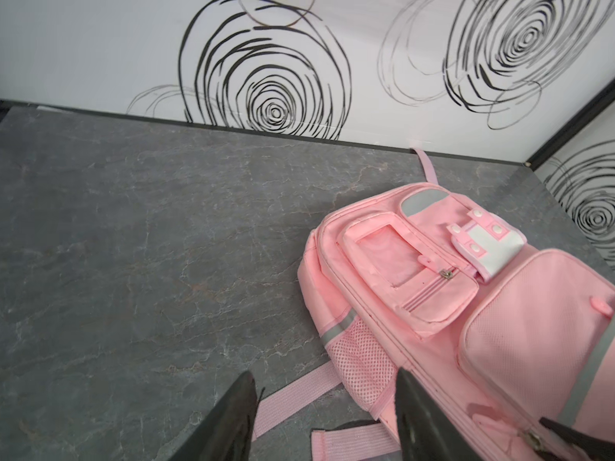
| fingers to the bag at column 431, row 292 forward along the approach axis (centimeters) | 16.8 |
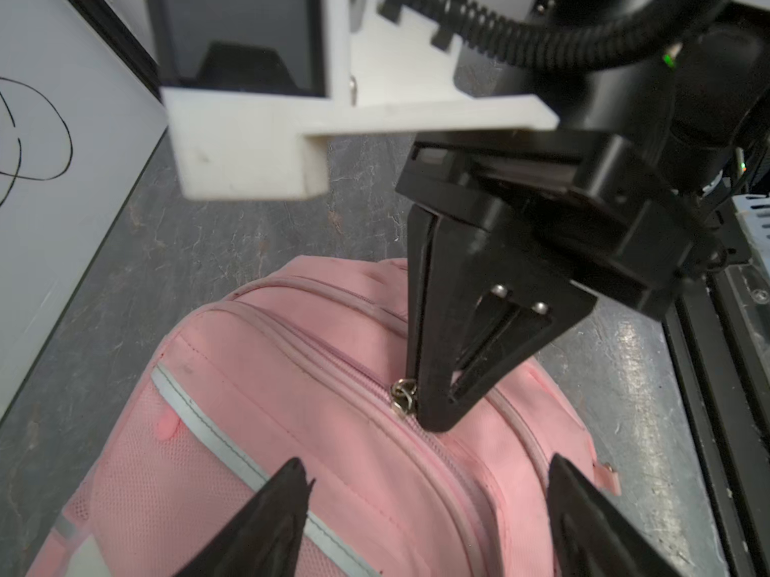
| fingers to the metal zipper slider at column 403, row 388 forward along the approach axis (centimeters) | 4.1 |
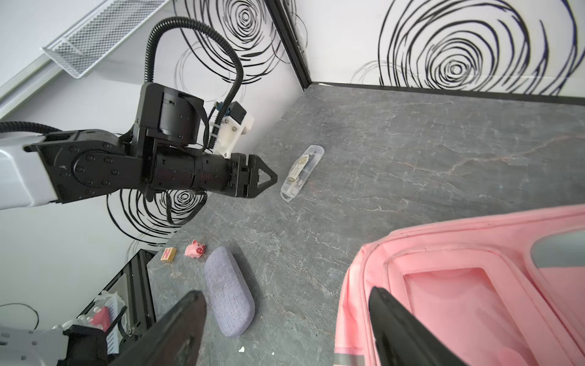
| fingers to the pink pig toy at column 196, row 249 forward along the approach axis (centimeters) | 28.3 |
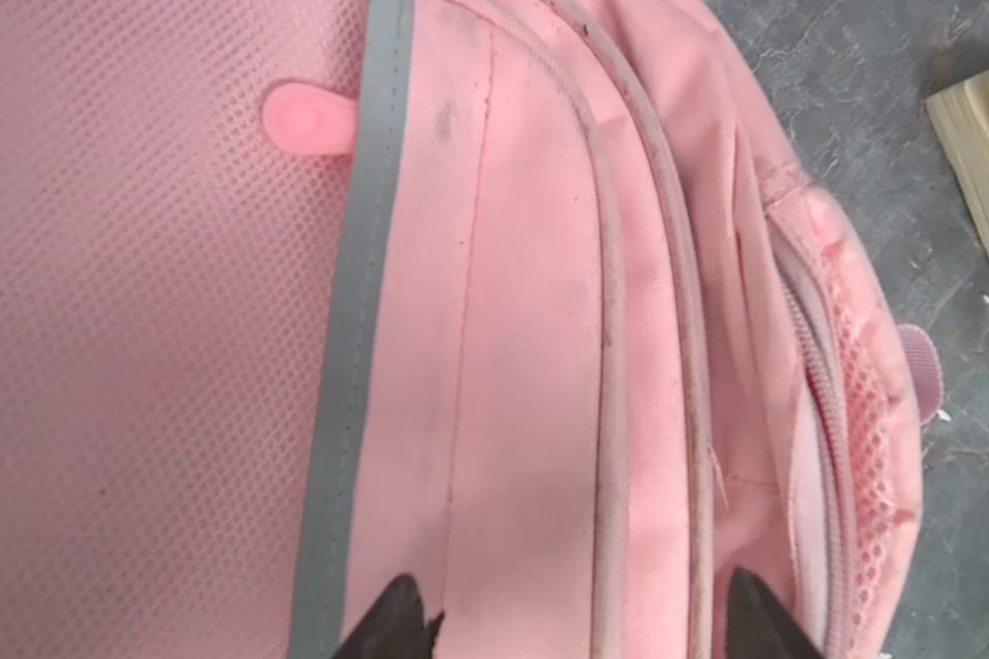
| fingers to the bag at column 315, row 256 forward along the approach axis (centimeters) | 5.6 |
